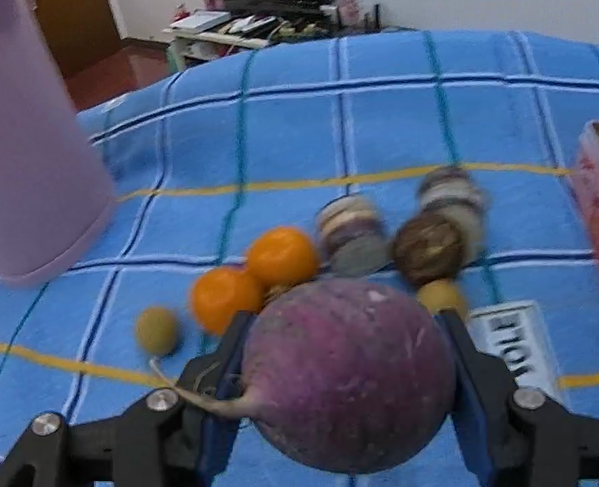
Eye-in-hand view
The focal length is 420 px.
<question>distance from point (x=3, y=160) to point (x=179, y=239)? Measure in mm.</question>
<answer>About 141 mm, straight-line.</answer>
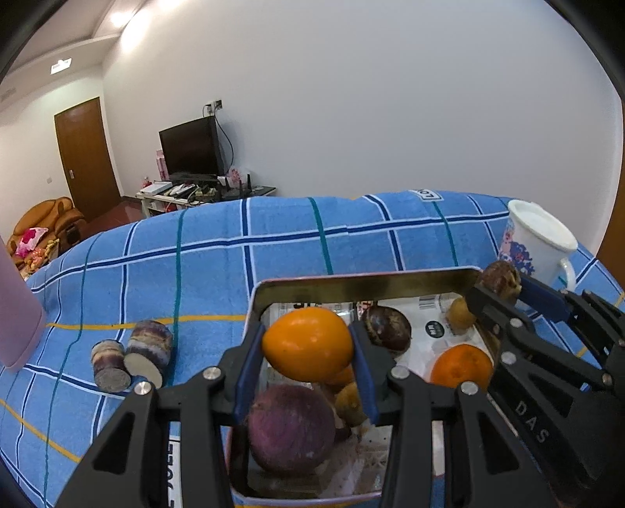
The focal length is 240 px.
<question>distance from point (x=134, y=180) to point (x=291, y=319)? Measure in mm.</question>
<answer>About 3751 mm, straight-line.</answer>
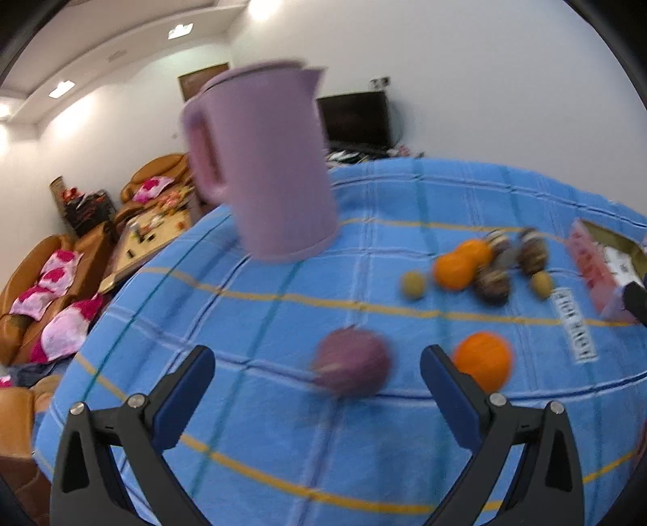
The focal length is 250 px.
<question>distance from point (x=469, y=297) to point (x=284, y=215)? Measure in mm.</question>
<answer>About 209 mm, straight-line.</answer>
